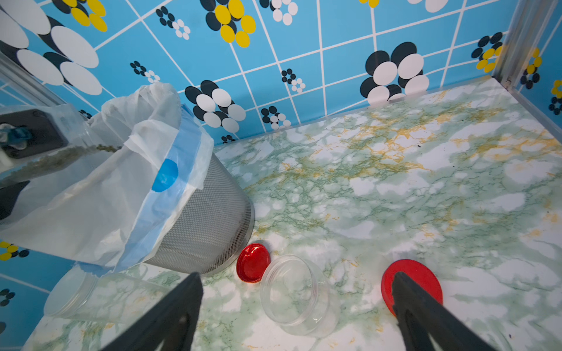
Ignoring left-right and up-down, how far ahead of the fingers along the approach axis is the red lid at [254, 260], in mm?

198 millimetres.

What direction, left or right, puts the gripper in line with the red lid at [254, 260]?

Left.

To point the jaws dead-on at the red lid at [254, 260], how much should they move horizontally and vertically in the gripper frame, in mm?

72 millimetres to the left / 217 millimetres down.

